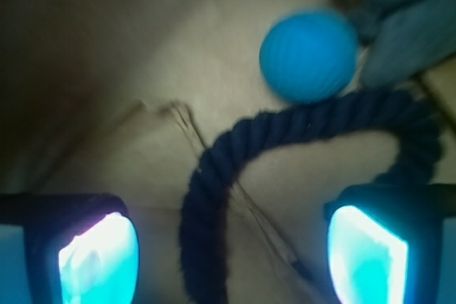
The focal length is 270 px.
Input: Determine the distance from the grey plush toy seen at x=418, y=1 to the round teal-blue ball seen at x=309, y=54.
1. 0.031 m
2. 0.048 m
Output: 2
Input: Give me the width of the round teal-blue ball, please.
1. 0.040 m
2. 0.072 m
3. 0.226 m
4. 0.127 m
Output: 1
